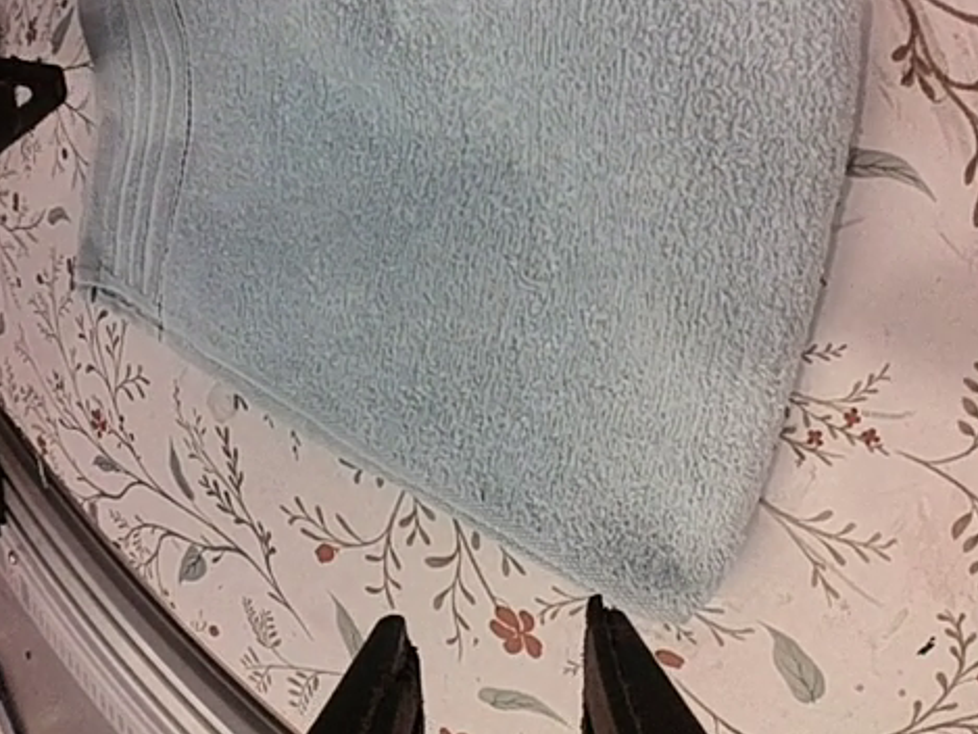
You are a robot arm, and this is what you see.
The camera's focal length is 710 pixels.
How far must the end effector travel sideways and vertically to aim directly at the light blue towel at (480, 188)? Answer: Left: 4mm, then up: 32mm.
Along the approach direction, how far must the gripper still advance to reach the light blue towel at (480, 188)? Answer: 107mm.
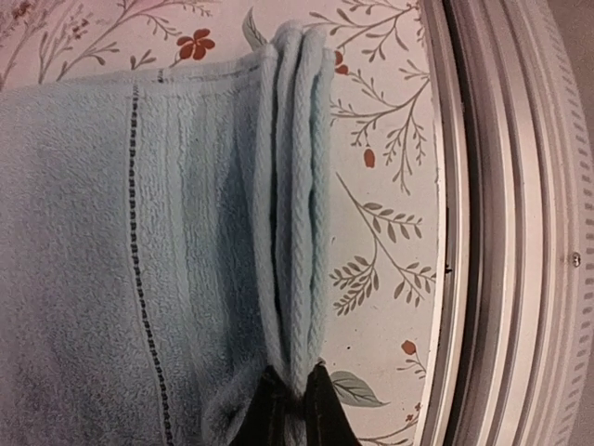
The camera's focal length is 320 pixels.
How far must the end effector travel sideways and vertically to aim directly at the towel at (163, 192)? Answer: Left: 47mm, then up: 50mm.
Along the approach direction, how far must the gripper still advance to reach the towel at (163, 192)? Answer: 37mm.
